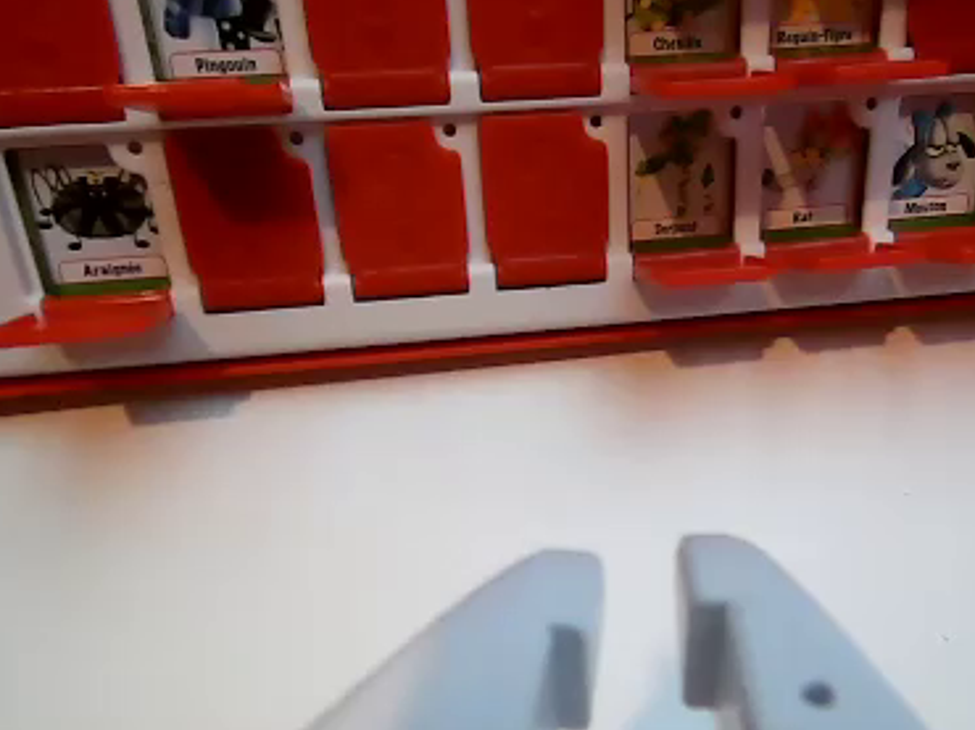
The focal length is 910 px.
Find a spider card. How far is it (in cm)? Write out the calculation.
Position in the image: (88, 214)
Endpoints: (73, 149), (104, 290)
Apparent size = √((104 − 73)² + (290 − 149)²) = 144 px
Actual size ≈ 2.8 cm
Depth = focal length × actual size / apparent size = 910 × 2.8 / 144 = 17.7 cm
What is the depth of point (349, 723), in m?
0.076
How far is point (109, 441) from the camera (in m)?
0.206
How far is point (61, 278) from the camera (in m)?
0.192
